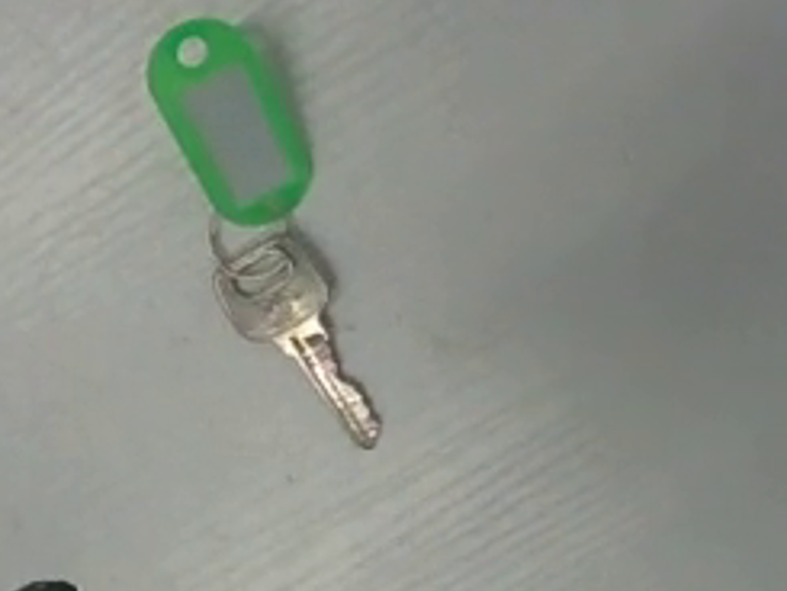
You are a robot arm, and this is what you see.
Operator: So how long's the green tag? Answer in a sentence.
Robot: That's around 46 millimeters.
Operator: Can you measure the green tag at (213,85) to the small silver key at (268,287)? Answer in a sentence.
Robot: My estimate is 49 millimeters.
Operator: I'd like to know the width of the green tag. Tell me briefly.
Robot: Close to 24 millimeters.
